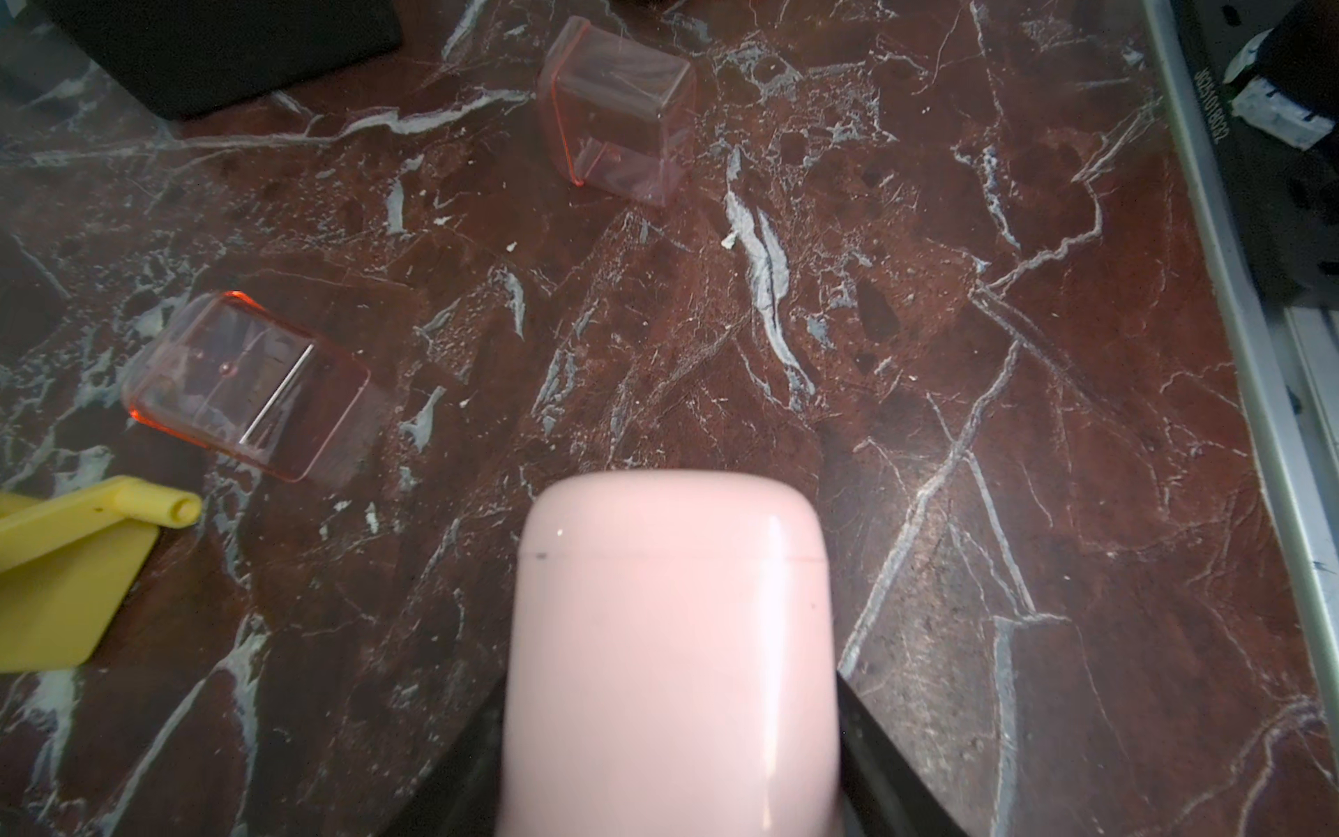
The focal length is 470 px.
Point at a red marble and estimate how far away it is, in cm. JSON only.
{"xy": [909, 318], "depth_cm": 19.3}
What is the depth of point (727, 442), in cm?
17.8
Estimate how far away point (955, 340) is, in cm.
18.9
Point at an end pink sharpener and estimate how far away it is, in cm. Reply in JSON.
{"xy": [671, 716], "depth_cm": 6.3}
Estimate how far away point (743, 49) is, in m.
0.262
